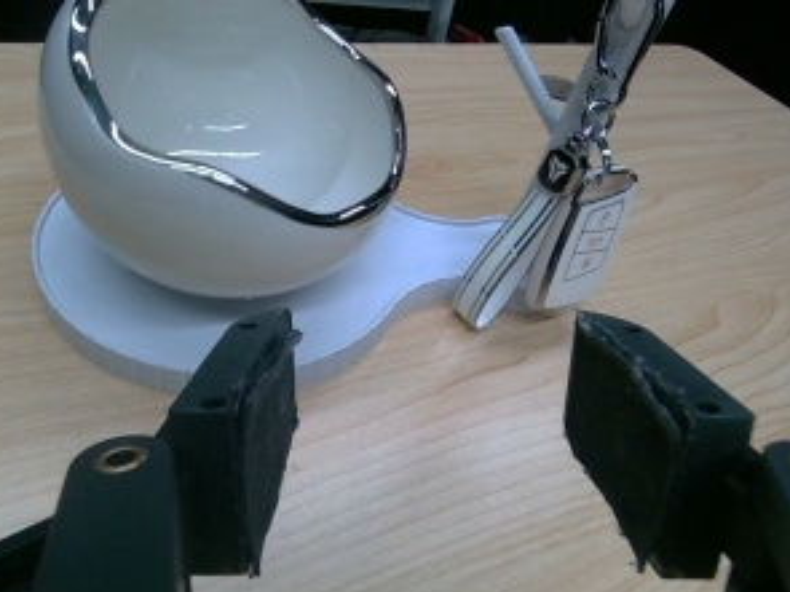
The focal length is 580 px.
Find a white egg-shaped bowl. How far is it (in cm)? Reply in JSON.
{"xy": [220, 121], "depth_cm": 26.4}
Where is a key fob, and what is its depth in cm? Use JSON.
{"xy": [579, 242], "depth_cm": 25.5}
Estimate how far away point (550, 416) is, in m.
0.254
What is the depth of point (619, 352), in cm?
8.7
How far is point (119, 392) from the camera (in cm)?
22.3
